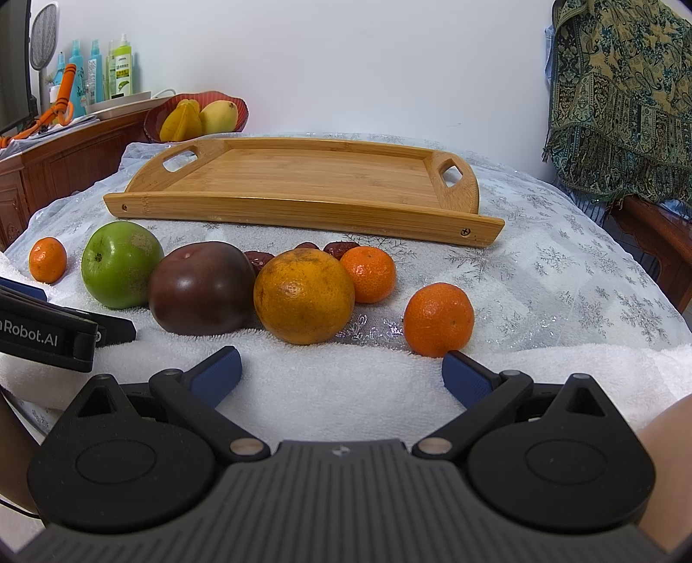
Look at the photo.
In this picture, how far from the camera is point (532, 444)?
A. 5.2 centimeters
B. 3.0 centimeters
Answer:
A
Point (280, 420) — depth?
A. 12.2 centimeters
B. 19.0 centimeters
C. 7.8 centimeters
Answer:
A
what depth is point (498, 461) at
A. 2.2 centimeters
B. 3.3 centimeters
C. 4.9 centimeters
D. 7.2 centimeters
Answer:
C
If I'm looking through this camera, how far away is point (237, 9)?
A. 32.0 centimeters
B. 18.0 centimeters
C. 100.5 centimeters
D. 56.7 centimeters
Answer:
D
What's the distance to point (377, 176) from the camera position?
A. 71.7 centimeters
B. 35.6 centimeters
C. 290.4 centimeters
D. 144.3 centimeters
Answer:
B
